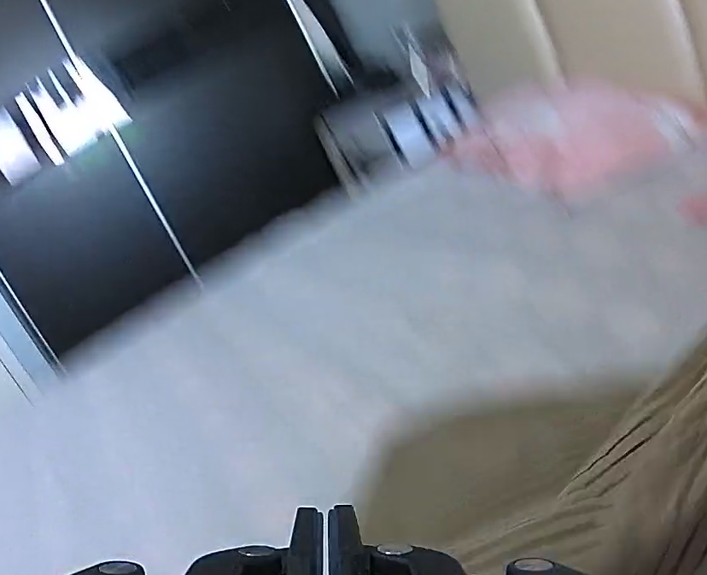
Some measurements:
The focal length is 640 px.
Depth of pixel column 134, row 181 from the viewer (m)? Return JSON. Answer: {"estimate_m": 2.357}
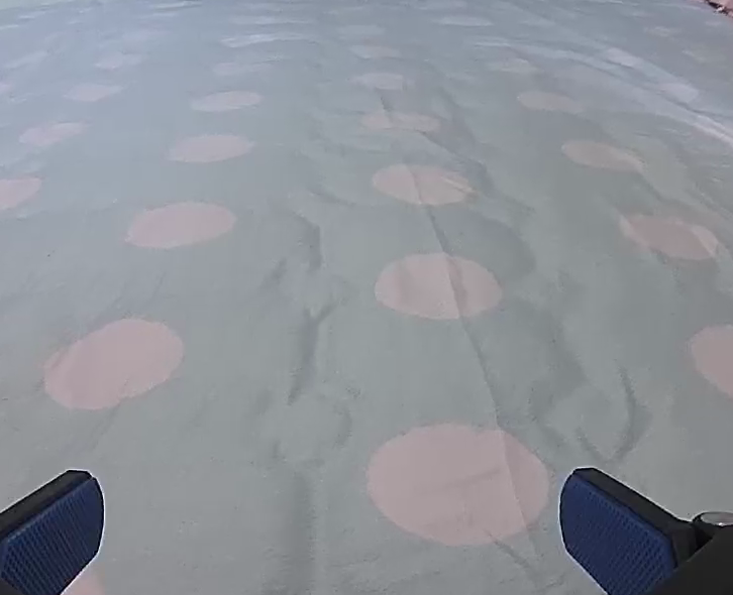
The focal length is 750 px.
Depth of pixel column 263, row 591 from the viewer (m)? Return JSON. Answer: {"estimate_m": 0.244}
